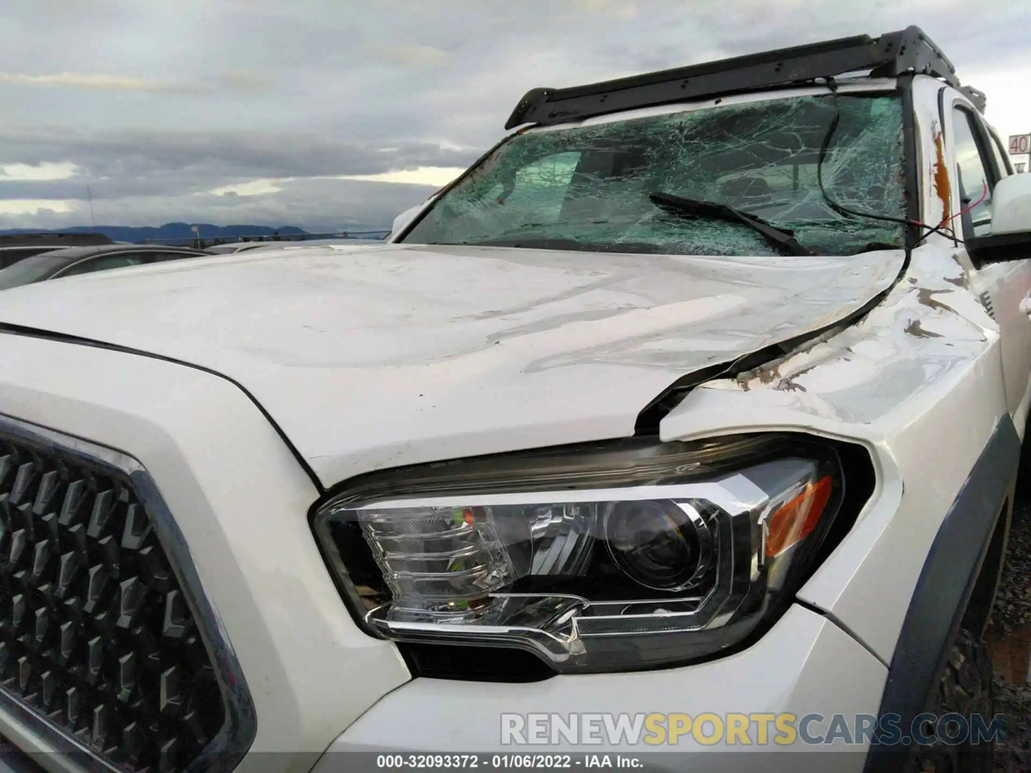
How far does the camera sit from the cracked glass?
Approximately 89.1 in
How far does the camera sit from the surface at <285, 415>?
Approximately 46.1 in
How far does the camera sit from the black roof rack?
Approximately 93.5 in
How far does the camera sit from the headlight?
Approximately 46.2 in
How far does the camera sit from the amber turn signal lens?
Approximately 46.2 in
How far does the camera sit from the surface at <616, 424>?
Approximately 46.3 in
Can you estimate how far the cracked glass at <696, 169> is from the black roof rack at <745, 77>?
Approximately 11.7 in
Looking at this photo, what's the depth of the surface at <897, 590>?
Approximately 48.0 in
